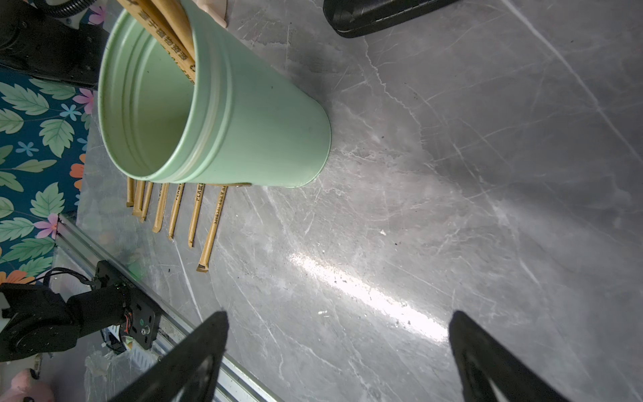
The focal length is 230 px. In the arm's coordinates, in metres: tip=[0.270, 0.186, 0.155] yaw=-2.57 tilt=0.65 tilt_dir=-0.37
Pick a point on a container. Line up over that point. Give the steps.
Container: at (237, 127)
Spot straight below the gripper: (391, 257)
Gap right in the image ≈ -0.069 m
Gap up in the image ≈ 0.091 m
Image right, in the arm's axes = (cos(yaw), sin(yaw)) = (cos(-2.57), sin(-2.57)) = (-0.841, -0.541)
Image up, in the arm's axes = (-sin(yaw), cos(yaw)) = (0.541, -0.841)
Move = gap right × image right + gap up × image up = -0.069 × (-0.841, -0.541) + 0.091 × (0.541, -0.841) = (0.107, -0.039) m
Goal = tip + move = (0.270, 0.186) + (0.107, -0.039) = (0.377, 0.147) m
Length of the move = √(0.107² + (-0.039)²) = 0.114 m
Lined up to begin with (within 0.02 m)? 0.114 ≥ 0.02, so no
